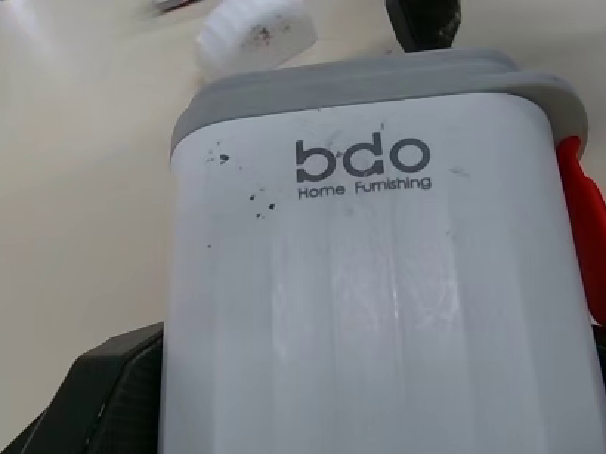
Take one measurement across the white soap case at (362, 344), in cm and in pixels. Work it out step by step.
True size ≈ 5.9 cm
Edges: (164, 336), (595, 354)
Apparent size = sqrt((595 - 164)^2 + (354 - 336)^2) = 431 px
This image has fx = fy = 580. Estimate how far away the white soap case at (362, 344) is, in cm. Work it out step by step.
Distance = focal length * true size / apparent size = 580 * 5.9 / 431 = 7.9 cm
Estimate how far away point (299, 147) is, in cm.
8.9
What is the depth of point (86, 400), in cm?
7.0
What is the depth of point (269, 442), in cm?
7.2
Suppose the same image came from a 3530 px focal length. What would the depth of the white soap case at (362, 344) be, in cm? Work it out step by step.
Distance = focal length * true size / apparent size = 3530 * 5.9 / 431 = 48.3 cm
